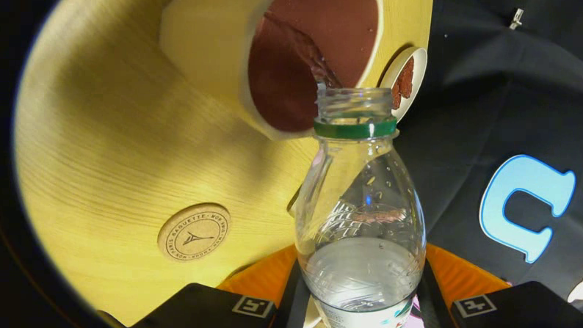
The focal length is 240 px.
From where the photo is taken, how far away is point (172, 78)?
125 mm

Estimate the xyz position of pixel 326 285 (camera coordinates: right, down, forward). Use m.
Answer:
(0.011, 0.064, 0.098)

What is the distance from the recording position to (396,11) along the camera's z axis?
0.273 meters

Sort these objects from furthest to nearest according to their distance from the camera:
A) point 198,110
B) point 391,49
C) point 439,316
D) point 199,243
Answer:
point 391,49 > point 199,243 > point 198,110 > point 439,316

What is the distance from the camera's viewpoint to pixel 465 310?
5.2cm

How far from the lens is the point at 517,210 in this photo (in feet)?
1.301

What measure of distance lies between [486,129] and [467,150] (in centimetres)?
10.1

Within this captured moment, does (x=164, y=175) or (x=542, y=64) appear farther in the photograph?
(x=542, y=64)

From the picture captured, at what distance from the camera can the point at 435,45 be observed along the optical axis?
62.6 cm

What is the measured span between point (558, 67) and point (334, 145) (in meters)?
0.957

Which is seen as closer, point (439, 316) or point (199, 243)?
point (439, 316)

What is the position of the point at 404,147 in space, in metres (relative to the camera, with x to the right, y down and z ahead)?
(0.296, -0.047, 0.585)

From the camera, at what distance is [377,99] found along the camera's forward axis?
77 mm

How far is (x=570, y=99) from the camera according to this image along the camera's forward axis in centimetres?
34.8

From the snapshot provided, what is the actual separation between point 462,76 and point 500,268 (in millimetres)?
677

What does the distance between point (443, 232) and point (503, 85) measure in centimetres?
56.4

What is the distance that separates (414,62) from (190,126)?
0.465 m

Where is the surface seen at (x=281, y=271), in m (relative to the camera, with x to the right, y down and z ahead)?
(-0.009, 0.062, 0.113)

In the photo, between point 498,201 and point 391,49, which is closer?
point 391,49

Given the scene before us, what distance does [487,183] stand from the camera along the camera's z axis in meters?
0.457

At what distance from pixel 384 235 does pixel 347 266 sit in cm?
2.2

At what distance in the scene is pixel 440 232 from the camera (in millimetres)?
482

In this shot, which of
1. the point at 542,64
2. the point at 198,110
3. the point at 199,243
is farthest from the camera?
the point at 542,64
